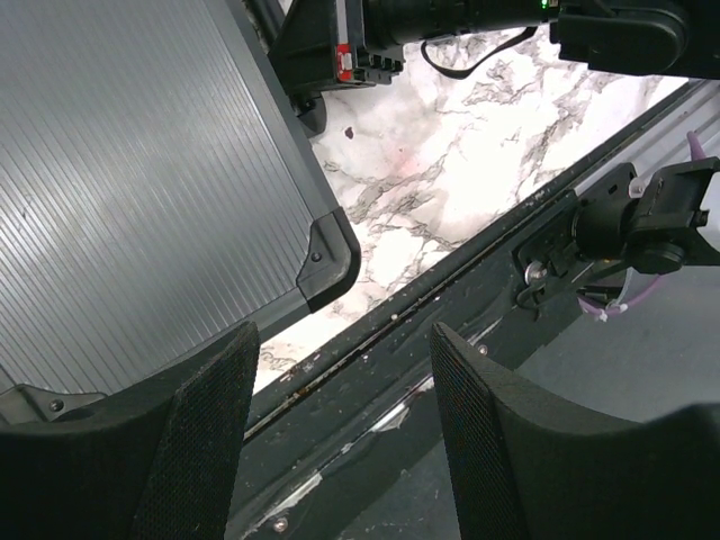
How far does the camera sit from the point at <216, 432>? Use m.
Its depth is about 0.104 m.
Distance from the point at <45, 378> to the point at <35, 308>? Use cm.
Around 3.4 cm.
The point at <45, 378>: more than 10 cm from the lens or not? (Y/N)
Y
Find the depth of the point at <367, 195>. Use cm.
Approximately 37.8 cm.
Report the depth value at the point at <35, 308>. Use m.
0.205 m or so.
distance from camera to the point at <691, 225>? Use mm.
336 mm.
